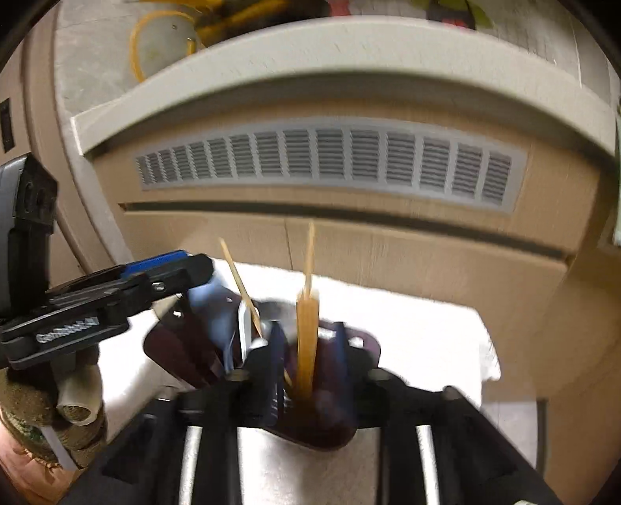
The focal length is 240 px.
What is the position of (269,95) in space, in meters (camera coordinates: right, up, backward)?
(-0.045, 0.176, -0.227)

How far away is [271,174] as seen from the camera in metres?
0.289

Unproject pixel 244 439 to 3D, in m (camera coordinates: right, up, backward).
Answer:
(-0.068, -0.190, -0.187)

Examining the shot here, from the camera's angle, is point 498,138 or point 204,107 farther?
point 204,107

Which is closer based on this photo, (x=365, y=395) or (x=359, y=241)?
(x=365, y=395)

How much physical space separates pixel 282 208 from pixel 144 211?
33.6 cm

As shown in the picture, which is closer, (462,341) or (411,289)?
(462,341)

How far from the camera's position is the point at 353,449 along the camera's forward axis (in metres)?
0.174

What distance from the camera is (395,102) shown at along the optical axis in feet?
0.642

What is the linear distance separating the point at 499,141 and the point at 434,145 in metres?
0.077

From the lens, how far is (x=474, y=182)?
21.2 cm

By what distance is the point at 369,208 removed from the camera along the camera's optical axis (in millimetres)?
277

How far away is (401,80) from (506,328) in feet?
1.320

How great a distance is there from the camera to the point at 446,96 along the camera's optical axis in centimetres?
17.2

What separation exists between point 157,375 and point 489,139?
0.477m

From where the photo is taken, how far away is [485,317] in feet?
0.998

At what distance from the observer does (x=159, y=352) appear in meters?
0.163

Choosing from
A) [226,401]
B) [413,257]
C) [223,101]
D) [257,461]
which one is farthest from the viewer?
[413,257]

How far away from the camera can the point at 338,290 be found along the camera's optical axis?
13.70 inches

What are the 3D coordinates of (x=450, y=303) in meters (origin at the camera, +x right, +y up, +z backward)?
(0.209, -0.073, -0.311)

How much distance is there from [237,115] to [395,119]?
0.180 meters

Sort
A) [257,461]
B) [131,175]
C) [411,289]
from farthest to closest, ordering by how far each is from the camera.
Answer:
1. [131,175]
2. [411,289]
3. [257,461]

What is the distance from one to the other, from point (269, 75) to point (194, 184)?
21.4 centimetres
